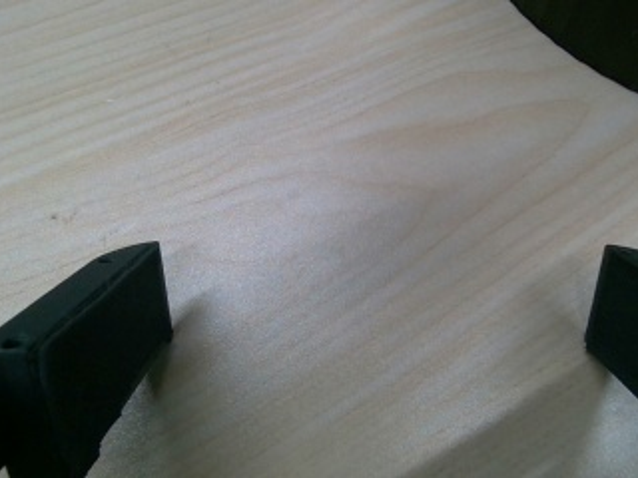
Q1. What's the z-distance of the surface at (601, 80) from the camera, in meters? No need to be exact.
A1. 0.13 meters

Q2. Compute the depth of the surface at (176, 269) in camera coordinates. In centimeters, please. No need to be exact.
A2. 11 centimeters

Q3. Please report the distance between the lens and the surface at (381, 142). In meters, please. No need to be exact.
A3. 0.12 meters

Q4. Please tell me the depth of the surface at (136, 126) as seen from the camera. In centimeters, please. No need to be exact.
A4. 13 centimeters

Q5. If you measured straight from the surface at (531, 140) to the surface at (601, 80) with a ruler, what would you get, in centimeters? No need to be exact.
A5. 3 centimeters

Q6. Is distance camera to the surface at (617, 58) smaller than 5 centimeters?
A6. nope

